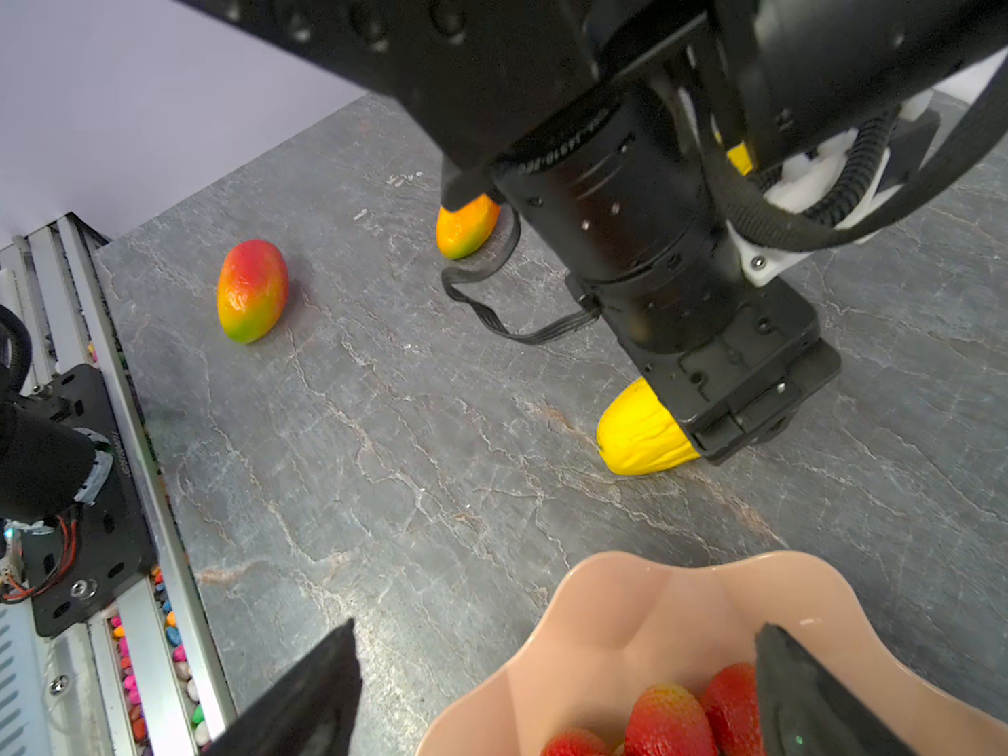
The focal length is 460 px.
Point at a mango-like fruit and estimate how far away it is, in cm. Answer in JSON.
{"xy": [252, 281], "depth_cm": 36.0}
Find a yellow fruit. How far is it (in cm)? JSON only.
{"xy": [645, 445], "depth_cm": 26.1}
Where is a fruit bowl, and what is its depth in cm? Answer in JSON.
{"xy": [641, 623], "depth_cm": 22.2}
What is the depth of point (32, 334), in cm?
41.9
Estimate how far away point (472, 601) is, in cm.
27.1
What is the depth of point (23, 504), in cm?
29.2
